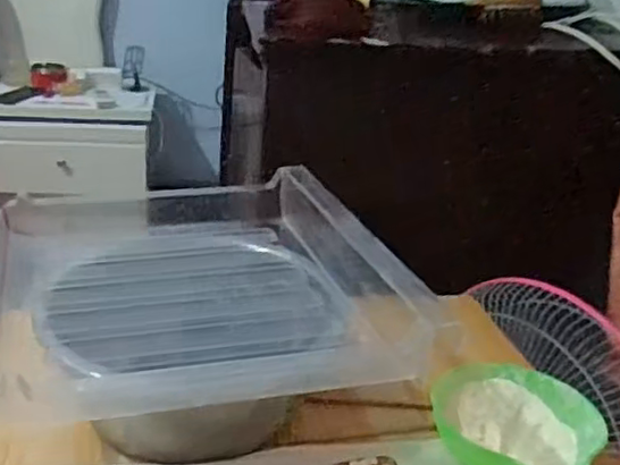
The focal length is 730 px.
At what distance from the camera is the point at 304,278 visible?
757 millimetres

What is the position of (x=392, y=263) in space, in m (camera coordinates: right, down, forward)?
(0.069, 0.028, 0.645)

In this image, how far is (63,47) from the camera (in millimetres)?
2175

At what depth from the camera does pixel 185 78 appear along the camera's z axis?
2.231 m

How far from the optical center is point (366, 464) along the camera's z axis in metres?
0.634

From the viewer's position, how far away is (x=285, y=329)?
2.228 ft

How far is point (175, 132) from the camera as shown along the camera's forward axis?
90.08 inches

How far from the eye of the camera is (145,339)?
0.676 meters

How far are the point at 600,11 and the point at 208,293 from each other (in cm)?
92.6

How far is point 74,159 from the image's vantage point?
1875 millimetres

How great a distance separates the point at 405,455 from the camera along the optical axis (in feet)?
2.295

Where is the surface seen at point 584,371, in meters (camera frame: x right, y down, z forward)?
(0.339, 0.175, 0.953)

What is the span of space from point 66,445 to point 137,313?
0.142 m

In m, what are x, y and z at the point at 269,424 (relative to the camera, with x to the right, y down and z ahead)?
(-0.040, 0.185, 0.693)
